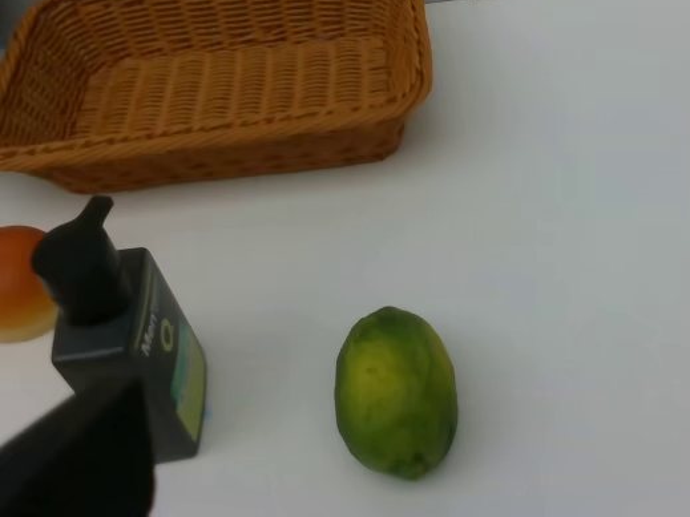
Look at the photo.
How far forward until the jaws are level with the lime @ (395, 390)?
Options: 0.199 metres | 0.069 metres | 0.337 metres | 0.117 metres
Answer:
0.199 metres
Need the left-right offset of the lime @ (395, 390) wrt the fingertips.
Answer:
Left 0.017 metres
